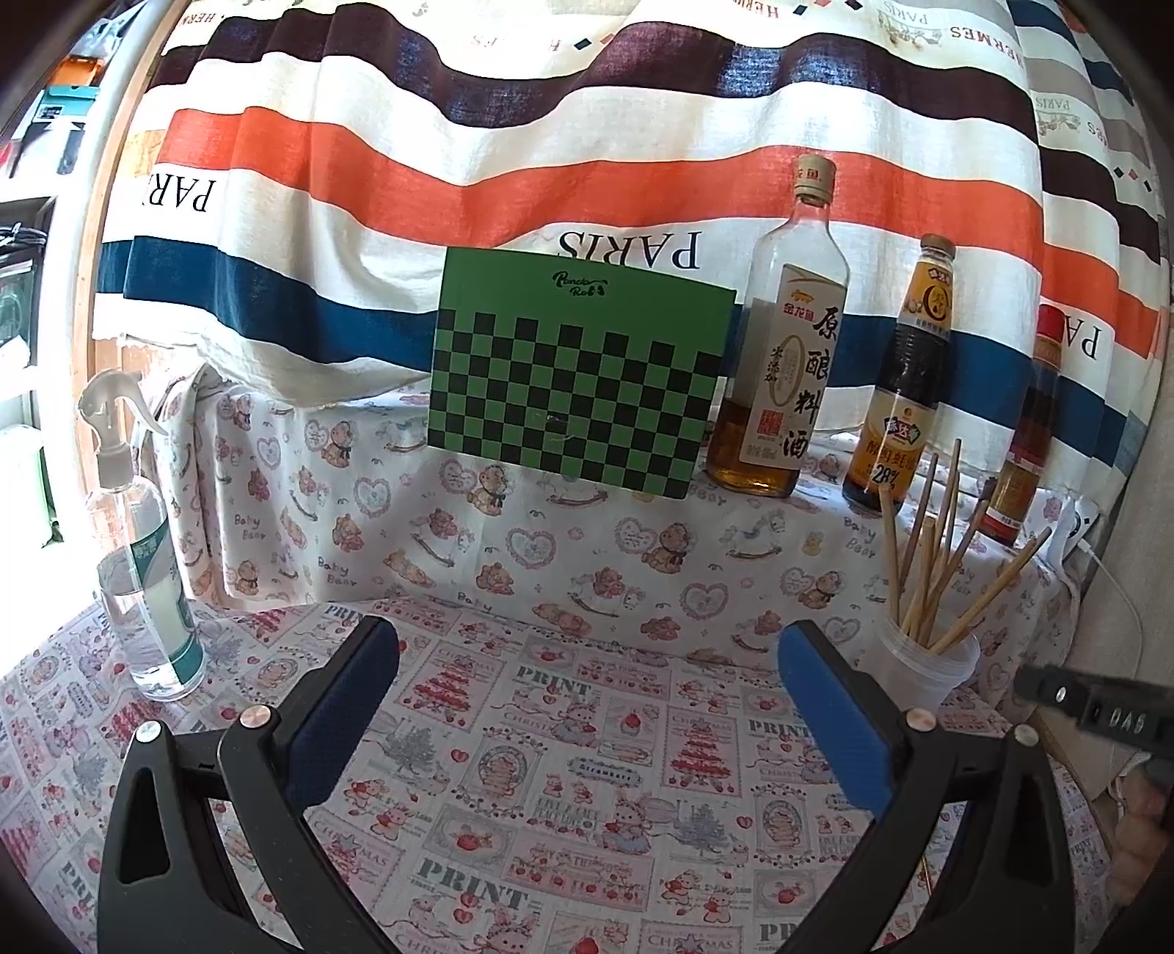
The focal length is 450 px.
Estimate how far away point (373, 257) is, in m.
0.295
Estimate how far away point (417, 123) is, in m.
0.266
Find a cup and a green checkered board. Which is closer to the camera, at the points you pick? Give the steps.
Cup: pixel (915, 677), depth: about 22.3 cm
Green checkered board: pixel (593, 402), depth: about 26.2 cm
Comparison: 22.3 < 26.2
Closer to the camera: cup
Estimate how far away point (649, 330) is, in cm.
24.1
